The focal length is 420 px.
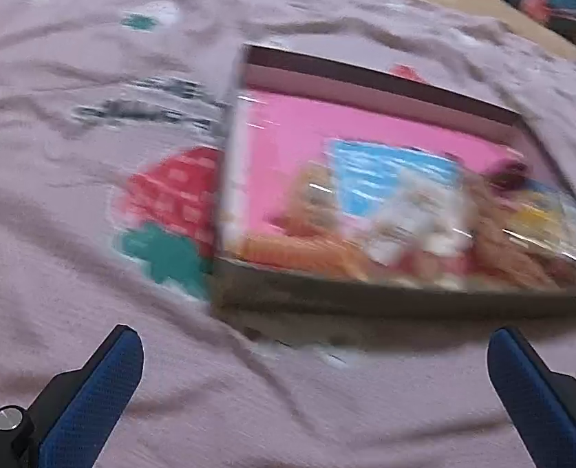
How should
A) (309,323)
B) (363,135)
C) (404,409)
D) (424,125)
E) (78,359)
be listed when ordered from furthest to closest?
(424,125)
(363,135)
(309,323)
(404,409)
(78,359)

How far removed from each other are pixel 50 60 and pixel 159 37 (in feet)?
0.351

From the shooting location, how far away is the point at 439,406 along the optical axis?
205mm

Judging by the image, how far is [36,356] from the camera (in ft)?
0.546

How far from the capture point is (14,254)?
19.7cm

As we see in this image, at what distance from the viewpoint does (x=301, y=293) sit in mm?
209

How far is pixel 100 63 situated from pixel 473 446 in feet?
1.273

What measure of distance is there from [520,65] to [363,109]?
1.295 ft

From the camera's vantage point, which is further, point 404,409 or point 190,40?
point 190,40

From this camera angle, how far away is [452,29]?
584mm

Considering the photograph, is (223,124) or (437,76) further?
(437,76)

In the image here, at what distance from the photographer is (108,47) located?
0.334 metres

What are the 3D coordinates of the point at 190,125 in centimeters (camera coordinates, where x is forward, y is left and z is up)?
(30.1, 7.2, 8.0)

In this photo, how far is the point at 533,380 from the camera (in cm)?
8.0

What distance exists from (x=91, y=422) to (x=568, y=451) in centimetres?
9.9

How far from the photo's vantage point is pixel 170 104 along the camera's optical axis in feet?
0.999

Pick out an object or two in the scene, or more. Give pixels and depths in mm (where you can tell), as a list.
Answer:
- shallow dark box [403, 304]: 220 mm
- orange coil tie [293, 252]

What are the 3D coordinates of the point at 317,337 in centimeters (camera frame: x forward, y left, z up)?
(22.0, -1.5, -5.5)
